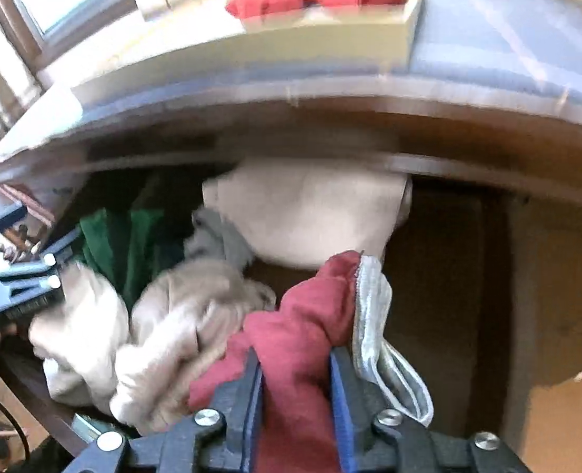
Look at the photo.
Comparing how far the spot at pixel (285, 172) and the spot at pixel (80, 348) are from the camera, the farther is the spot at pixel (285, 172).
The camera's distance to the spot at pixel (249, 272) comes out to 27 cm.
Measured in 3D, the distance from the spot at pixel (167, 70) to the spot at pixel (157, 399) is 22 cm.
